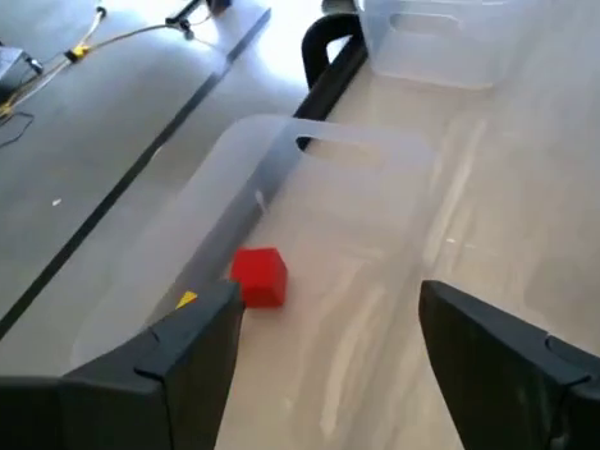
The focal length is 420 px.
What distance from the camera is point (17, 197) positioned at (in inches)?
73.80

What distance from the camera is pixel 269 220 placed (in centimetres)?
31.8

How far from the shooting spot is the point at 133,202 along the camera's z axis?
165.5cm

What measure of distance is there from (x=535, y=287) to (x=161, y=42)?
270.7cm

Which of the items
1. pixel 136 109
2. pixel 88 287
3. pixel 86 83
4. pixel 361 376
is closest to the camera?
pixel 361 376

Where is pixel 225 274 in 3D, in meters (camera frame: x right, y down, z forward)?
(-0.054, 0.035, 0.295)

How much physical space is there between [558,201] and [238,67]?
2013 mm

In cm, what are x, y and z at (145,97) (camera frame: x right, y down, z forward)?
(-81.9, -67.2, 215.5)

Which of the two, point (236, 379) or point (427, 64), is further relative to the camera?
point (427, 64)

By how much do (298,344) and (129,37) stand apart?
114.28 inches

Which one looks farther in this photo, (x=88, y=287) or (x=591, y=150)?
(x=88, y=287)

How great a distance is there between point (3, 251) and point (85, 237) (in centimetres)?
39.2

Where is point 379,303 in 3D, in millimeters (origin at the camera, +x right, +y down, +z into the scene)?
(49, 49, 261)

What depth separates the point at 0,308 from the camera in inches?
58.17

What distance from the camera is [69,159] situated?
6.436 feet

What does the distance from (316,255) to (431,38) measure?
20.9 cm

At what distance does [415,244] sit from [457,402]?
200mm

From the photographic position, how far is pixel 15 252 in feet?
5.389

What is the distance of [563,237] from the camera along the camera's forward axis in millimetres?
262

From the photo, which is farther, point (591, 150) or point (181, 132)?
point (181, 132)

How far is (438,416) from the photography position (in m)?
0.217

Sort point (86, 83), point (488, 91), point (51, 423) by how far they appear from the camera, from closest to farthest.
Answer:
point (51, 423) < point (488, 91) < point (86, 83)

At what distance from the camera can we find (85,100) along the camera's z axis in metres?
2.296
